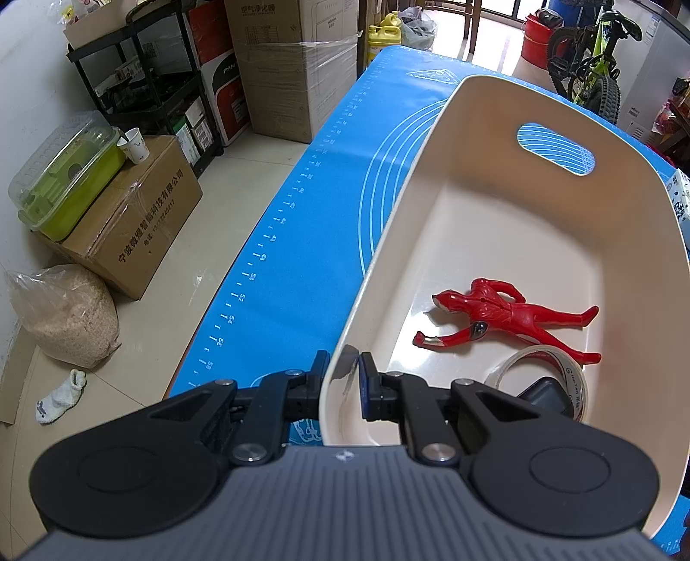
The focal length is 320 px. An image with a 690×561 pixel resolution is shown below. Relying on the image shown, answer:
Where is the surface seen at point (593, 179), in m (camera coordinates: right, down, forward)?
(0.227, -0.095, 0.223)

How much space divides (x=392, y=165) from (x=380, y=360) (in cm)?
19.9

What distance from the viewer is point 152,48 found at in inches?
25.00

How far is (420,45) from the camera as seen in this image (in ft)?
4.177

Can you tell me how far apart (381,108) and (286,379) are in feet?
1.203

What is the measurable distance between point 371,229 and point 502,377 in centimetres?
16.0

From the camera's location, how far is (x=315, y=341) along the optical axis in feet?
0.747

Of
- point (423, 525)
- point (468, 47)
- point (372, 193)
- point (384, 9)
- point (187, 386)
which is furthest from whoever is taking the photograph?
point (468, 47)

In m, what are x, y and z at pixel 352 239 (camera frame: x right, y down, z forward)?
(0.004, -0.035, 0.268)

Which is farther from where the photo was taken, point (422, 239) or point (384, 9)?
point (384, 9)

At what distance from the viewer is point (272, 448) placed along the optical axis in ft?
0.192

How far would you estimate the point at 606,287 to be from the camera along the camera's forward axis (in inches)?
8.93

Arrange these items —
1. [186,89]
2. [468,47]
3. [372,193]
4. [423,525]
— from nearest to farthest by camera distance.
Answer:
[423,525], [372,193], [186,89], [468,47]

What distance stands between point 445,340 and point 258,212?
2.471 ft

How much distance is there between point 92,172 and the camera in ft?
1.801

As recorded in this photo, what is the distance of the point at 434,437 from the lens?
64 mm

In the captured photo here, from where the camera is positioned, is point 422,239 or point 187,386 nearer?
point 187,386

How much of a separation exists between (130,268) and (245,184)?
42.1 centimetres

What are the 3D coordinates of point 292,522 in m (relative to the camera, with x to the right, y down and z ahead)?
(-0.009, 0.038, 0.039)

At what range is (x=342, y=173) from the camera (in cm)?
30.3

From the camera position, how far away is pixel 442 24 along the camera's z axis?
1608 mm

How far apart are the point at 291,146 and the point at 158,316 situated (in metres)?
0.664

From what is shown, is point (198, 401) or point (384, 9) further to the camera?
point (384, 9)
